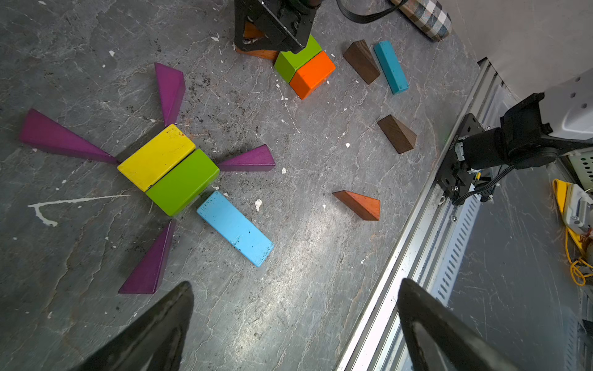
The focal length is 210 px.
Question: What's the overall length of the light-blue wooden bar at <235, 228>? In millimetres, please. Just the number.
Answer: 86

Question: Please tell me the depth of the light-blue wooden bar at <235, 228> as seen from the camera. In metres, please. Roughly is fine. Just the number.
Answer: 0.22

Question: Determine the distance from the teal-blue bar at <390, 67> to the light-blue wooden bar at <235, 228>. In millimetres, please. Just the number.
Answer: 355

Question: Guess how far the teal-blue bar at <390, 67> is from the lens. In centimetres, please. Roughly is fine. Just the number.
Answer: 36

